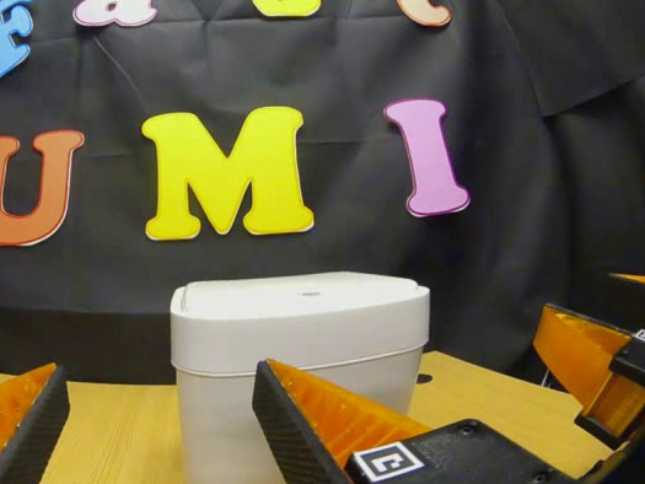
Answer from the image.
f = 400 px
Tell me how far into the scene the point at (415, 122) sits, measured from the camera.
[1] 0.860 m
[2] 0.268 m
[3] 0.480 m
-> 1
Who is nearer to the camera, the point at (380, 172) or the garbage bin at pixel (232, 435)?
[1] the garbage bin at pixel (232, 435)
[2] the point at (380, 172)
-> 1
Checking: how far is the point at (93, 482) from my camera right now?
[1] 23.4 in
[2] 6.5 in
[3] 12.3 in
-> 3
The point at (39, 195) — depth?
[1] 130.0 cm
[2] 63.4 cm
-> 2
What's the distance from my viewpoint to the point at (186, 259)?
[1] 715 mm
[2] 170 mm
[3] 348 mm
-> 1
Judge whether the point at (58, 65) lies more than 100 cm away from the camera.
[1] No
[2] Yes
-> 1
